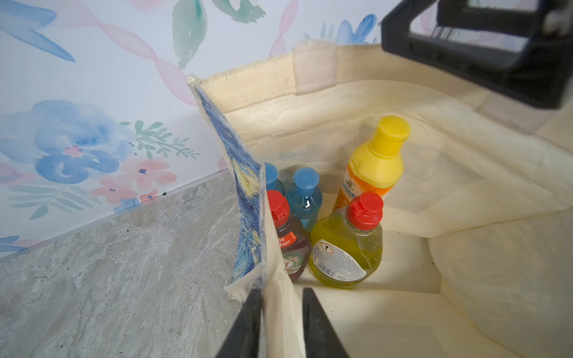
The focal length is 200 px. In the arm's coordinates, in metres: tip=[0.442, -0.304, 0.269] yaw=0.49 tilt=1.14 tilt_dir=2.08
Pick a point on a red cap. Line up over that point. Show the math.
Red cap: at (365, 208)
Where the gripper would land: (282, 297)
Offset right in the image ≈ 0.073 m
Offset up in the image ≈ 0.075 m
Image right, in the arm's axes = (cos(yaw), sin(yaw)) = (cos(0.49), sin(0.49)) = (0.882, 0.471)
Image up, in the arm's axes = (-sin(yaw), cos(yaw)) = (-0.471, 0.882)
Move = offset right × image right + offset up × image up = 0.073 × (0.882, 0.471) + 0.075 × (-0.471, 0.882) = (0.029, 0.101) m
Goal = tip + move = (0.442, -0.304) + (0.029, 0.101) = (0.471, -0.203) m
Length of the move = √(0.029² + 0.101²) = 0.105 m
Lined up before moving (within 0.02 m)? 0.105 ≥ 0.02, so no
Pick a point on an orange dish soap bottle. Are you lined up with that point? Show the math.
Orange dish soap bottle: at (374, 169)
Where the gripper would land: (282, 297)
Offset right in the image ≈ 0.093 m
Offset up in the image ≈ 0.117 m
Image right, in the arm's axes = (cos(yaw), sin(yaw)) = (cos(0.49), sin(0.49)) = (0.882, 0.471)
Image up, in the arm's axes = (-sin(yaw), cos(yaw)) = (-0.471, 0.882)
Move = offset right × image right + offset up × image up = 0.093 × (0.882, 0.471) + 0.117 × (-0.471, 0.882) = (0.027, 0.147) m
Goal = tip + move = (0.442, -0.304) + (0.027, 0.147) = (0.469, -0.157) m
Length of the move = √(0.027² + 0.147²) = 0.149 m
Lined up (within 0.02 m)? 0.149 ≥ 0.02, so no
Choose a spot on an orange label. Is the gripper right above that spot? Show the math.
Orange label: at (287, 240)
Where the gripper would land: (282, 297)
Offset right in the image ≈ 0.002 m
Offset up in the image ≈ 0.066 m
Image right, in the arm's axes = (cos(yaw), sin(yaw)) = (cos(0.49), sin(0.49)) = (0.882, 0.471)
Image up, in the arm's axes = (-sin(yaw), cos(yaw)) = (-0.471, 0.882)
Move = offset right × image right + offset up × image up = 0.002 × (0.882, 0.471) + 0.066 × (-0.471, 0.882) = (-0.029, 0.059) m
Goal = tip + move = (0.442, -0.304) + (-0.029, 0.059) = (0.413, -0.245) m
Length of the move = √((-0.029)² + 0.059²) = 0.066 m
Lined up (within 0.02 m)? 0.066 ≥ 0.02, so no
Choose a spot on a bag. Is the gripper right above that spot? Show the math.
Bag: at (482, 193)
Where the gripper would land: (282, 297)
Offset right in the image ≈ 0.204 m
Offset up in the image ≈ 0.100 m
Image right, in the arm's axes = (cos(yaw), sin(yaw)) = (cos(0.49), sin(0.49)) = (0.882, 0.471)
Image up, in the arm's axes = (-sin(yaw), cos(yaw)) = (-0.471, 0.882)
Move = offset right × image right + offset up × image up = 0.204 × (0.882, 0.471) + 0.100 × (-0.471, 0.882) = (0.133, 0.184) m
Goal = tip + move = (0.442, -0.304) + (0.133, 0.184) = (0.575, -0.120) m
Length of the move = √(0.133² + 0.184²) = 0.227 m
Lined up (within 0.02 m)? 0.227 ≥ 0.02, so no
